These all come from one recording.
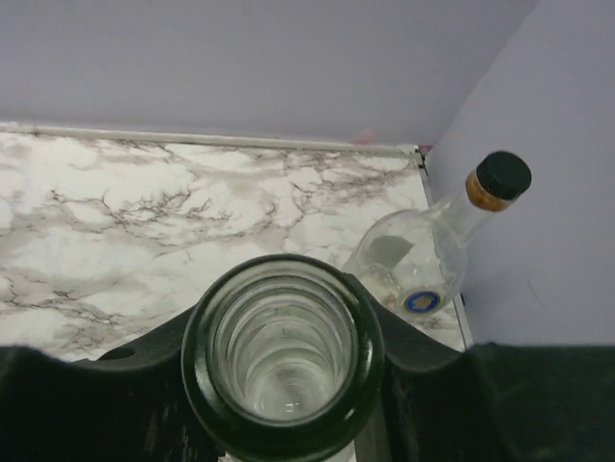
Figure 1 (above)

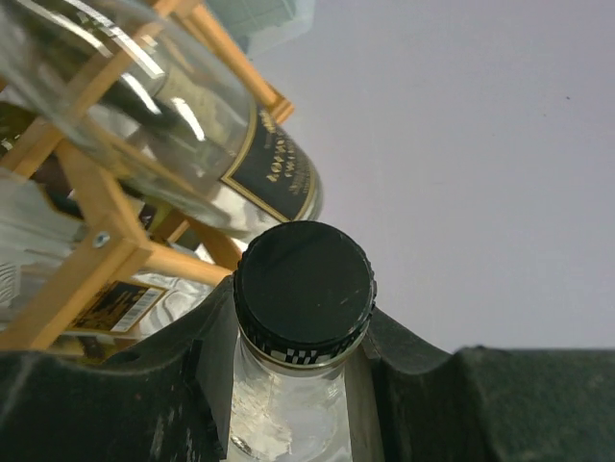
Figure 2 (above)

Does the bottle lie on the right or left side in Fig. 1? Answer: right
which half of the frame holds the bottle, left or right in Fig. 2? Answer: left
